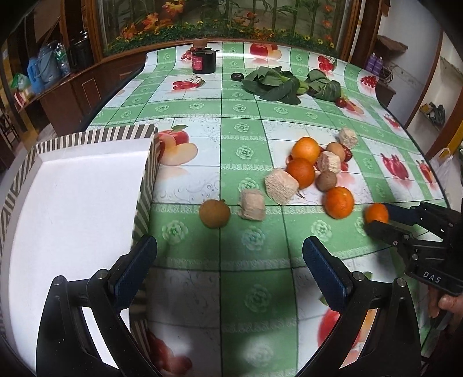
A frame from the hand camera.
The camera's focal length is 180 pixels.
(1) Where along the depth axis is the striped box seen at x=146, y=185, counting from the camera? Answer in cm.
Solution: Approximately 14 cm.
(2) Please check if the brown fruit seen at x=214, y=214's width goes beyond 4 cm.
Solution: no
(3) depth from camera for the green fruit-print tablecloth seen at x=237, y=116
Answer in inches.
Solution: It's about 10 in away.
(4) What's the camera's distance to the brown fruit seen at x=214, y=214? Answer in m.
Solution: It's roughly 0.14 m from the lens.
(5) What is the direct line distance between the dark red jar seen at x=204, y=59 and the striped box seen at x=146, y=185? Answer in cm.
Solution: approx 34 cm
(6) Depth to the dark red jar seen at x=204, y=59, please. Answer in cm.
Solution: The camera is 32 cm from the dark red jar seen at x=204, y=59.
